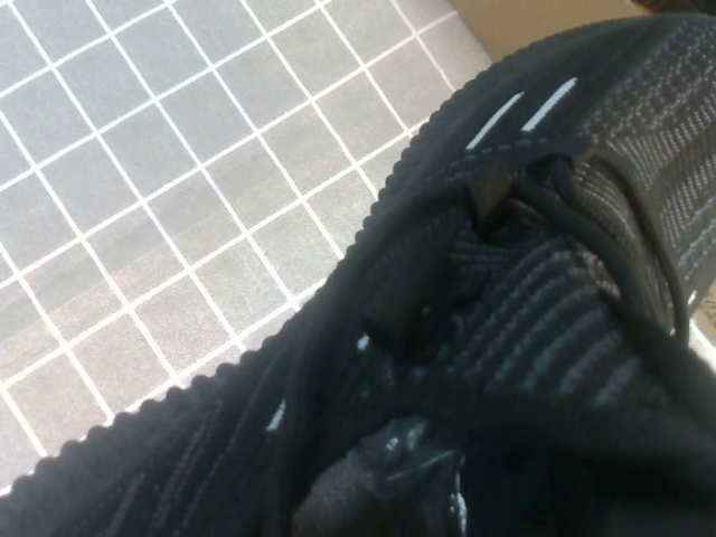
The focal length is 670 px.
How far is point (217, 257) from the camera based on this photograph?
390 millimetres

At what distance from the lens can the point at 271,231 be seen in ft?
1.30

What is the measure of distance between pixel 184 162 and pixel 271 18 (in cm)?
10.6

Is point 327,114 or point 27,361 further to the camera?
point 327,114

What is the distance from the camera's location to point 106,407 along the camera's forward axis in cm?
37.1

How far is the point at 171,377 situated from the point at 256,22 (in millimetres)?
220

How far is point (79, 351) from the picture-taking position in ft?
1.23

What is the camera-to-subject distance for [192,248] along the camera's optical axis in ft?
1.28

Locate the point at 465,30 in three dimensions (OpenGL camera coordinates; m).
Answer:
(0.074, 0.156, -0.429)

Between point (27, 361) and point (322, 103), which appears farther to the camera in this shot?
point (322, 103)

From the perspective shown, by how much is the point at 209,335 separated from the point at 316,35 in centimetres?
19.5

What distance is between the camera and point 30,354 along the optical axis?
371 mm

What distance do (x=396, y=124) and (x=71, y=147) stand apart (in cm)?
19.2

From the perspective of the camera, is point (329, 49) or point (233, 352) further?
point (329, 49)

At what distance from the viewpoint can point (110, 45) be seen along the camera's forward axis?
1.322 feet

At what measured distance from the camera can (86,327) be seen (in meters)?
0.38

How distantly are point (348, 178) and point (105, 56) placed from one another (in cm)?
16.0

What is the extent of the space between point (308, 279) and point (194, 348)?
0.08m

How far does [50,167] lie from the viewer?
0.39 metres

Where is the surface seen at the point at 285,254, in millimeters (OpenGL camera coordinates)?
(-37, 13, -395)

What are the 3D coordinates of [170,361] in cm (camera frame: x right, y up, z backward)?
(-10.0, -4.8, -37.8)
